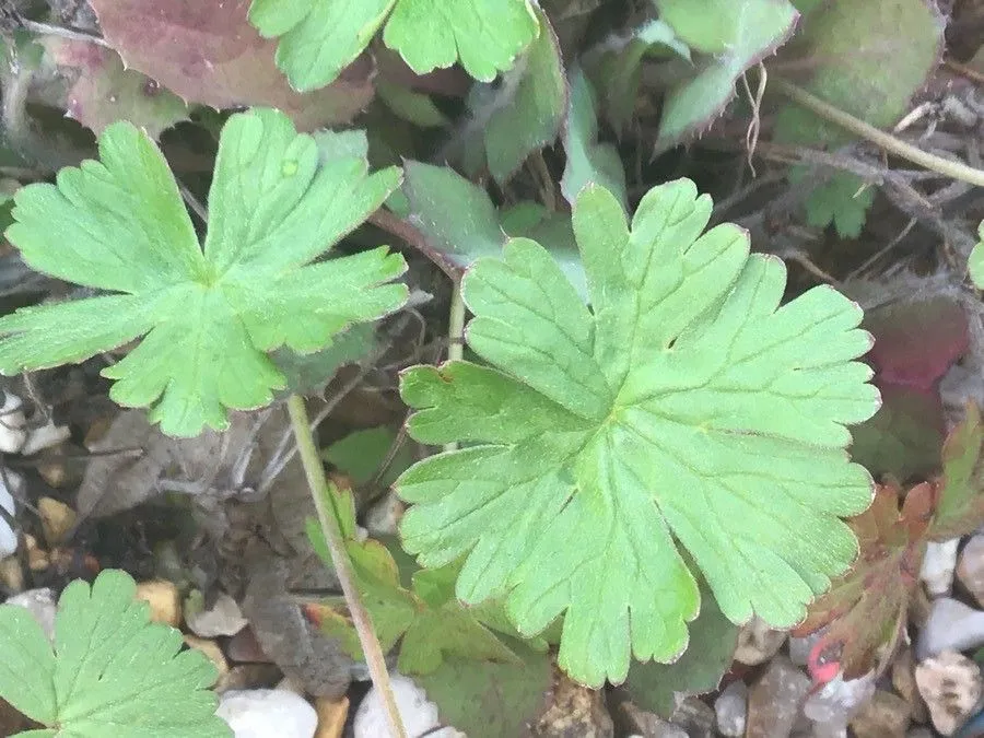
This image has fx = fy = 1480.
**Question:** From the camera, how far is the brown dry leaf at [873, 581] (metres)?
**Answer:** 0.156

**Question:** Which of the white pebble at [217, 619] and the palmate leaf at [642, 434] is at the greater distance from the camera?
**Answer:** white pebble

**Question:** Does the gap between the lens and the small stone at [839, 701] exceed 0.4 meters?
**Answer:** Nope

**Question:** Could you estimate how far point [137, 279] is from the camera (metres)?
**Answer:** 0.144

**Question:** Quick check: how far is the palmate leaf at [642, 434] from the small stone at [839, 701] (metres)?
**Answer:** 0.047

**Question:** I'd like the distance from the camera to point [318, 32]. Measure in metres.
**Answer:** 0.141

